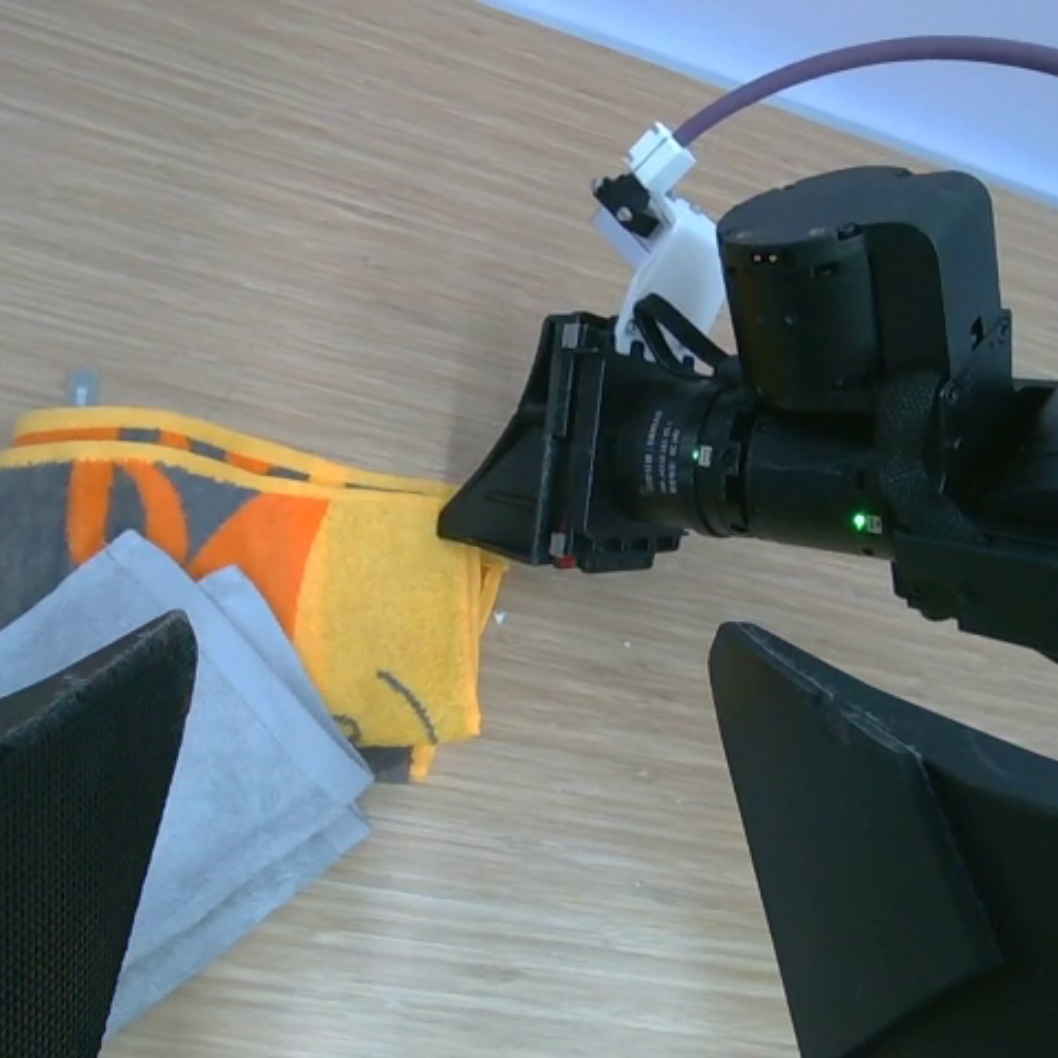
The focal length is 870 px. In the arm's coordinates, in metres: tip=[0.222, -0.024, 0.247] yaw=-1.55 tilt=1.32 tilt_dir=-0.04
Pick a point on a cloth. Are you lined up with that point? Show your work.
Cloth: at (270, 781)
Going straight down, the gripper lands at: (332, 803)
Offset right in the picture ≈ -0.024 m
Offset up in the picture ≈ 0.006 m
Picture right, in the arm's axes = (cos(yaw), sin(yaw)) = (cos(-1.55), sin(-1.55)) = (0.021, -1.000)
Picture up, in the arm's axes = (-sin(yaw), cos(yaw)) = (1.000, 0.021)
Move = offset right × picture right + offset up × picture up = -0.024 × (0.021, -1.000) + 0.006 × (1.000, 0.021) = (0.005, 0.024) m
Target = tip + move = (0.222, -0.024) + (0.005, 0.024) = (0.227, 0.000) m
Distance to move = √(0.005² + 0.024²) = 0.025 m
Lined up (within 0.02 m)? 0.025 ≥ 0.02, so no
